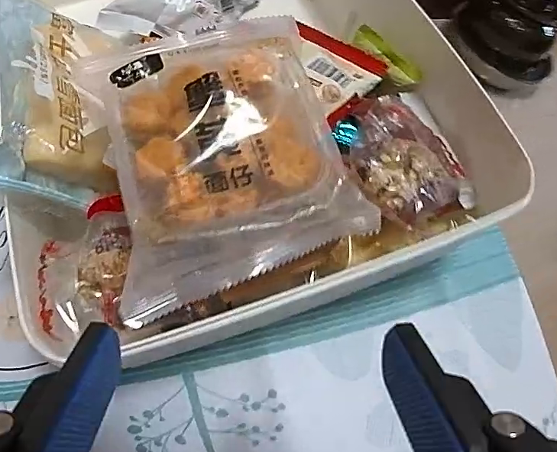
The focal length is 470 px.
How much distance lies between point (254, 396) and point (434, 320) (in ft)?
0.373

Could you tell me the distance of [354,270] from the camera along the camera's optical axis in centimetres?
17.9

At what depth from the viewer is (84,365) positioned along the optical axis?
9.3 cm

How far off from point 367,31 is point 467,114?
0.074 m

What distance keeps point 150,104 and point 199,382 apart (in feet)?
0.475

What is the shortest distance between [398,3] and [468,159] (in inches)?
4.19

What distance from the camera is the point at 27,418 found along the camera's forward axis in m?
0.074

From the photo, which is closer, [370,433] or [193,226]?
[193,226]

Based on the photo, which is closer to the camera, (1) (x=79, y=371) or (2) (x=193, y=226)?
(1) (x=79, y=371)

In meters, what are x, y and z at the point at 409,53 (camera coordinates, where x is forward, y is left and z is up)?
(0.272, -0.083, 0.107)

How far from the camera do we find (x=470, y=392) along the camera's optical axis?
86 mm

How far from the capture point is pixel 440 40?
24.0 centimetres

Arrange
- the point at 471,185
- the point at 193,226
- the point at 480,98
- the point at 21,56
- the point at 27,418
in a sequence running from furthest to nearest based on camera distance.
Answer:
the point at 471,185, the point at 480,98, the point at 21,56, the point at 193,226, the point at 27,418

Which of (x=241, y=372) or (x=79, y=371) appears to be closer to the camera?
(x=79, y=371)

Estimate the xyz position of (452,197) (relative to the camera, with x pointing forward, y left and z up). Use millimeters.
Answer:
(239, -94, 15)

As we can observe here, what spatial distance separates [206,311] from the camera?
0.596 ft

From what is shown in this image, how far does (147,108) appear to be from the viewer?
7.27 inches

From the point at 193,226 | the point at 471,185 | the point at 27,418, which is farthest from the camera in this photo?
the point at 471,185

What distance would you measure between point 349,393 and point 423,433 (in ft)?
0.536

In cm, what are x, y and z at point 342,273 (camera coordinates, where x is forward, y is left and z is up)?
(17.7, -2.5, -1.8)

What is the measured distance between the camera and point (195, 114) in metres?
0.183

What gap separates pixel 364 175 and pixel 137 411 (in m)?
0.166

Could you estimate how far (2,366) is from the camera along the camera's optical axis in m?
0.224
